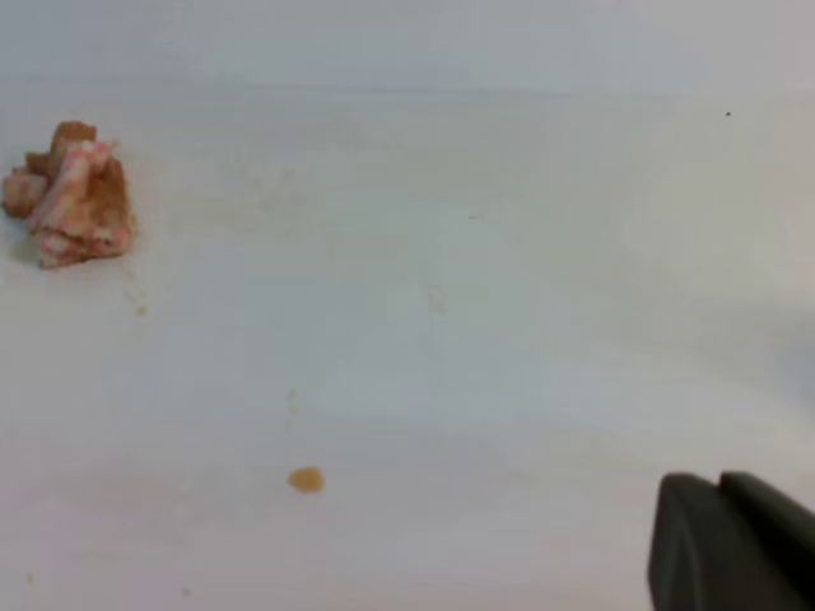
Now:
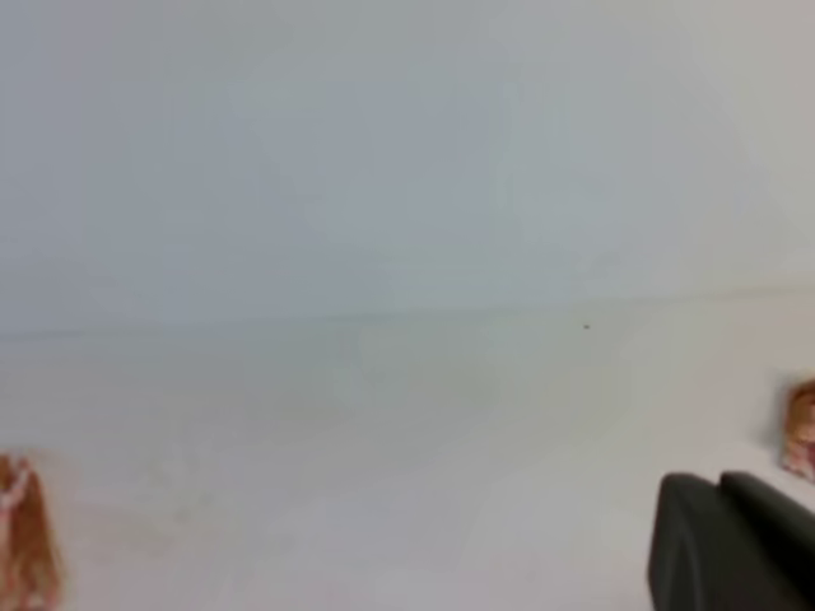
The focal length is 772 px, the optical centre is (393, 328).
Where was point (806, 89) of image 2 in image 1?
out of view
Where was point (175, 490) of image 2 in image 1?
[262, 189]
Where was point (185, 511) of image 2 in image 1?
[272, 204]
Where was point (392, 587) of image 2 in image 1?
[500, 281]
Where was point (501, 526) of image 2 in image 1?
[627, 248]
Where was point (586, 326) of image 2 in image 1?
[722, 114]
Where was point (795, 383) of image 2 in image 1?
out of view
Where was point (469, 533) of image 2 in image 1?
[589, 251]
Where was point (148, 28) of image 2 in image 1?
out of view
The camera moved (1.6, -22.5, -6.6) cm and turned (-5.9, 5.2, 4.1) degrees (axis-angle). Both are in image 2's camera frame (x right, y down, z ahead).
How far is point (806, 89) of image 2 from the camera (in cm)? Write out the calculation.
Match in image 1: out of view, so can't triangulate
Depth ≈ 53.7 cm
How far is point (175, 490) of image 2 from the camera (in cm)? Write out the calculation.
Match in image 1: (262, 189)
Lens distortion: small
Corrected for the turn = (262, 189) rotated by (5.9, -5.2, -4.1) degrees = (171, 114)
Shift in y = 114 − 490 = -376 px
Pixels from centre = 114 − 328 = -214 px
Depth = (focal length × move down − pixels from centre × move ahead) / shift = (772 × (-22.5) − (-214) × (-6.6)) / (-376) = (-17370 − 1412.4) / (-376) = -18782.4 / (-376) = 50.0 cm
